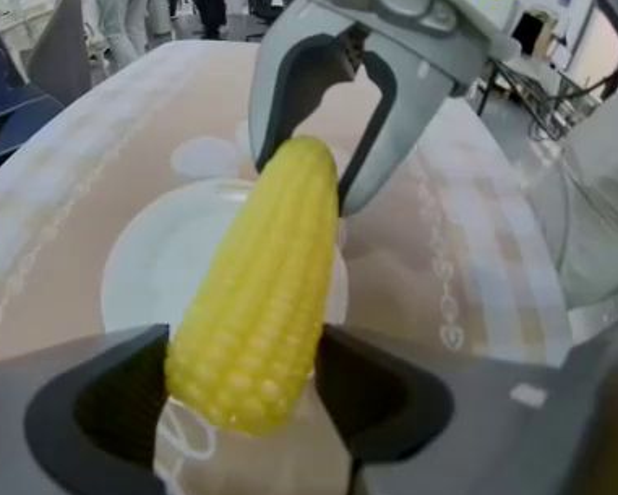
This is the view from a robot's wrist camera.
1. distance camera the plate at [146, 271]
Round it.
about 13 cm
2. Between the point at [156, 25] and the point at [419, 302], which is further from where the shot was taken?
the point at [156, 25]
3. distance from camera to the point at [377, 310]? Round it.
about 17 cm
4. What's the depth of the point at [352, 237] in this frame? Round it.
about 19 cm
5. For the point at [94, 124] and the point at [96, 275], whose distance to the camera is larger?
the point at [94, 124]
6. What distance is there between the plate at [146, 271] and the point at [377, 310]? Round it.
about 15 cm
